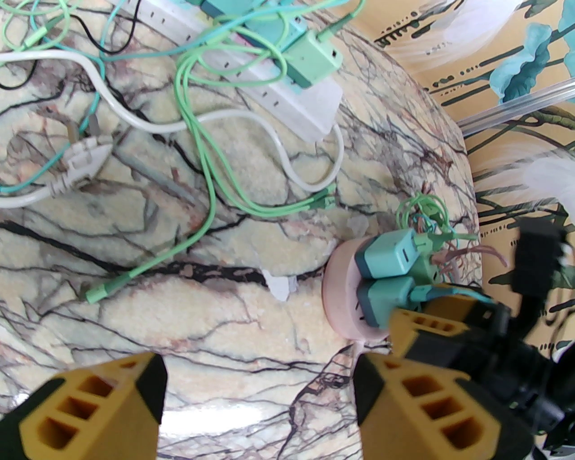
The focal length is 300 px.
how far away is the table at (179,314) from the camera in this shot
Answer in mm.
about 186mm
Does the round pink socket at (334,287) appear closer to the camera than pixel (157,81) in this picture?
no
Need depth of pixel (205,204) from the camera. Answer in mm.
about 212mm
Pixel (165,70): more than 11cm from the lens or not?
yes
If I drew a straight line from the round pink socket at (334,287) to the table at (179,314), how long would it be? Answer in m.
about 0.131m
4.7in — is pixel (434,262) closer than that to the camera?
no
